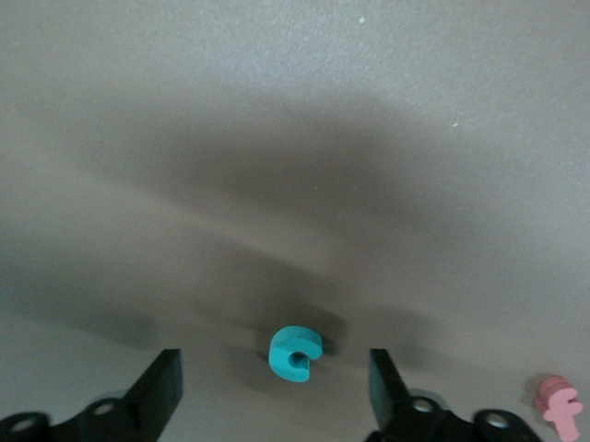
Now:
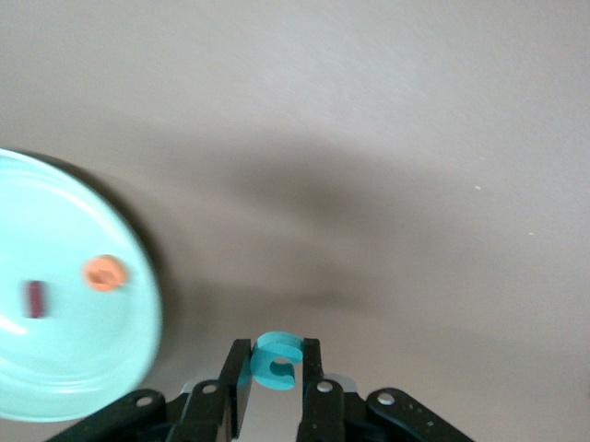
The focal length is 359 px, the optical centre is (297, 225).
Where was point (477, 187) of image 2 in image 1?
[360, 25]
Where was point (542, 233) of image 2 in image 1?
[471, 128]
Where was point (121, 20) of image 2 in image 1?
out of view
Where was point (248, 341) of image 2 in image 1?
on the gripper
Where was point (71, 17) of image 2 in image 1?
out of view
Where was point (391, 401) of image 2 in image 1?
on the gripper
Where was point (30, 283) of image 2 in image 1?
out of view
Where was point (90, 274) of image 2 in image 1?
out of view
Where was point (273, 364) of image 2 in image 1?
moved
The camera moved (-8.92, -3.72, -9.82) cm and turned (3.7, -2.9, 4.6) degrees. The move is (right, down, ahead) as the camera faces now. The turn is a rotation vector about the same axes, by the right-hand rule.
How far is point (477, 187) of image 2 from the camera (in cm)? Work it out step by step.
Match in image 1: (360, 25)
Lens distortion: small
With the camera's turn undone = (360, 25) rotated by (-3.7, 2.9, -4.6) degrees = (361, 48)
Disparity in y = 48 - 187 = -139 px
Pixels from centre = 48 - 225 = -177 px
Depth = (focal length * move down - pixels from centre * move ahead) / disparity = (359 * (-3.72) - (-177) * (-9.82)) / (-139) = (-1335.48 - 1738.14) / (-139) = -3073.62 / (-139) = 22.1 cm
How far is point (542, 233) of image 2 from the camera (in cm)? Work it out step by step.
Match in image 1: (471, 128)
Lens distortion: small
With the camera's turn undone = (471, 128) rotated by (-3.7, 2.9, -4.6) degrees = (483, 136)
Disparity in y = 136 - 233 = -97 px
Pixels from centre = 136 - 225 = -89 px
Depth = (focal length * move down - pixels from centre * move ahead) / disparity = (359 * (-3.72) - (-89) * (-9.82)) / (-97) = (-1335.48 - 873.98) / (-97) = -2209.46 / (-97) = 22.8 cm
